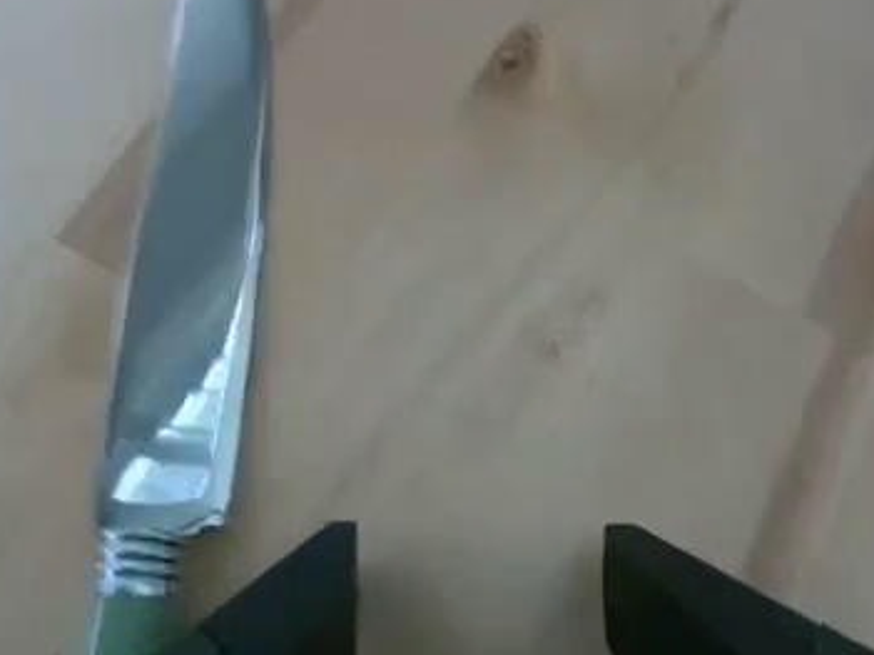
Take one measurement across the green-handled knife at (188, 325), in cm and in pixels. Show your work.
Real size ≈ 1.9 cm
Edge pixels: (126, 316), (251, 335)
Apparent size = √((251 - 126)² + (335 - 316)²) = 126 px
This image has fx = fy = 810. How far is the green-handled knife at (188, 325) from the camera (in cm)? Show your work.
Depth = focal length · real size / apparent size = 810 · 1.9 / 126 = 12.2 cm
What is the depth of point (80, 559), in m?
0.113
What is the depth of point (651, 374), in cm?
12.2
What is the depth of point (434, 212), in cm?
13.0
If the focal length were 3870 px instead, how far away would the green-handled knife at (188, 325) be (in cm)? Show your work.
Depth = focal length · real size / apparent size = 3870 · 1.9 / 126 = 58.4 cm
